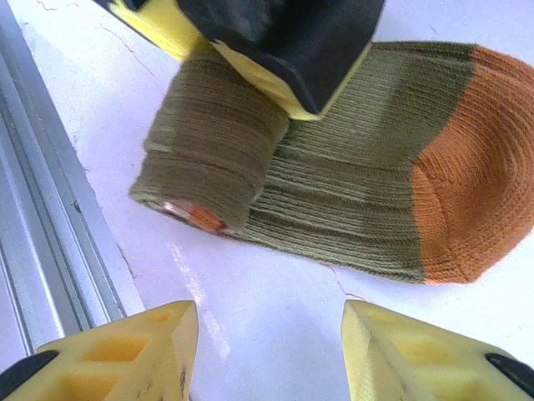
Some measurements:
**Tell me how much farther the gripper must advance to line up with the aluminium rail at (49,241). Reply in plain English.**
That'd be 2.5 in.

**What translation, sideways and vertical only, points the jaws at the roll at (209,159)? Reply in plain English.**
The offset is 0.8 in to the left and 1.5 in up.

**How far to the side of the end effector does the olive-brown sock at (350,167) lie? Reply in plain English.**
Looks like 1.2 in to the right.

**On the wrist camera, does the arm need to shift up or down to be pointed dead at the olive-brown sock at (350,167)? Reply in plain English.**
Shift up, then it points at the olive-brown sock at (350,167).

